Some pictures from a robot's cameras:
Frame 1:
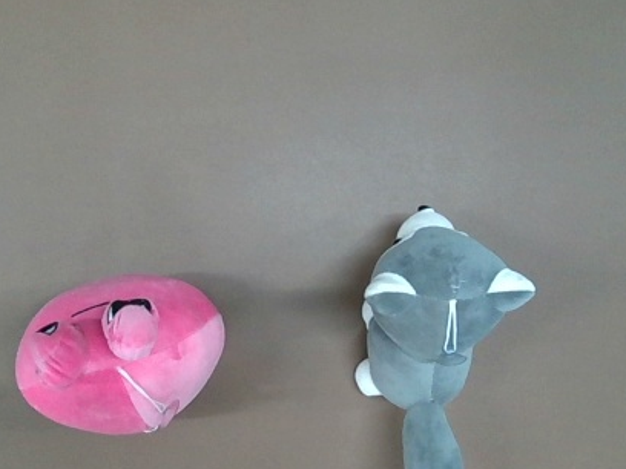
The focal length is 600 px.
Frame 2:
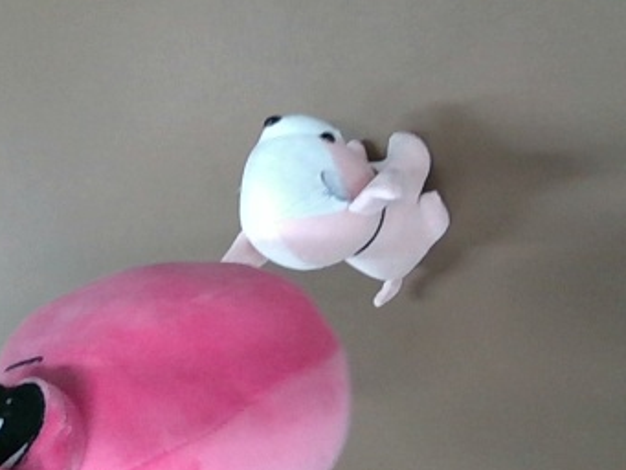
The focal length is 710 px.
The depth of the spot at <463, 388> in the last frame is 0.647 m.
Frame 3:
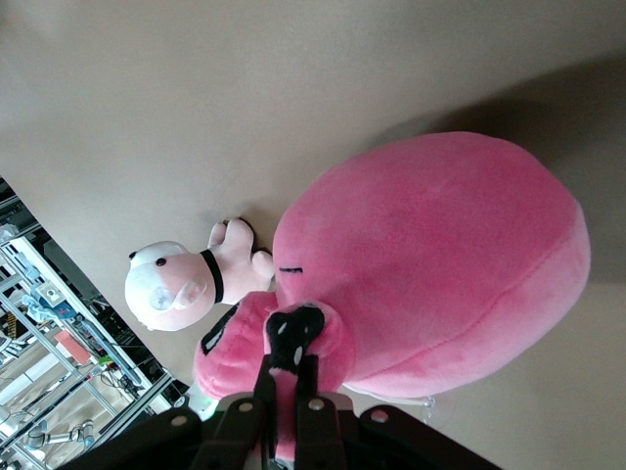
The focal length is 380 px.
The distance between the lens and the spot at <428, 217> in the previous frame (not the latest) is 0.589 m.
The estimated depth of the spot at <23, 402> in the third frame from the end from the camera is 0.607 m.
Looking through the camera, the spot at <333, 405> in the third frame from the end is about 0.631 m away.
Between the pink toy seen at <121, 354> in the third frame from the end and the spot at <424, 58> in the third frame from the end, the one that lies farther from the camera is the spot at <424, 58> in the third frame from the end.
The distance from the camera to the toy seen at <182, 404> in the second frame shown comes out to 0.211 m.
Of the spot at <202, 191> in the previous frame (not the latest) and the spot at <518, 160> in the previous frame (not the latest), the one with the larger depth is the spot at <202, 191> in the previous frame (not the latest).
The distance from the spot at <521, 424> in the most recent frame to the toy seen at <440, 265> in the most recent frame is 0.357 m.
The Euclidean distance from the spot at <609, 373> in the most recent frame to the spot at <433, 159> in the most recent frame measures 0.264 m.
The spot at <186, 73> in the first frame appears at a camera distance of 0.620 m.
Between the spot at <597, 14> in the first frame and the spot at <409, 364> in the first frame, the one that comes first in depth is the spot at <409, 364> in the first frame.
